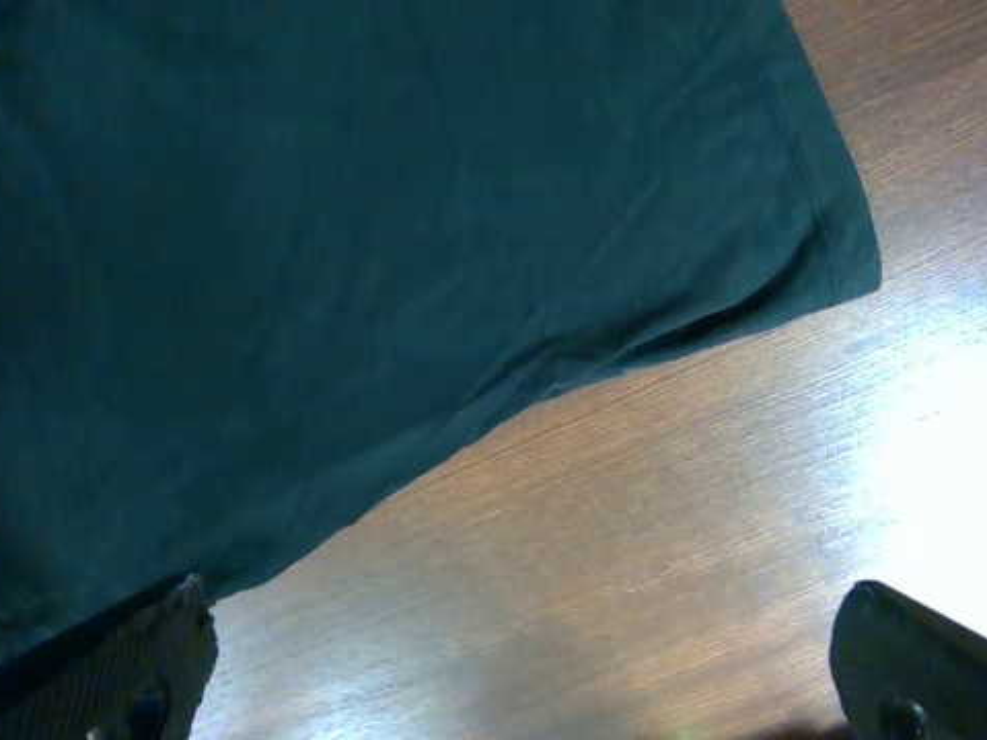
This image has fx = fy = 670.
**What advance is still needed to bring the fingertips level with the fabric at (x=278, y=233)?
A: 29 centimeters B: 81 centimeters C: 136 centimeters D: 48 centimeters**
A

**distance left right from fingers to the fabric?
A: right by 14 centimeters B: left by 14 centimeters**
B

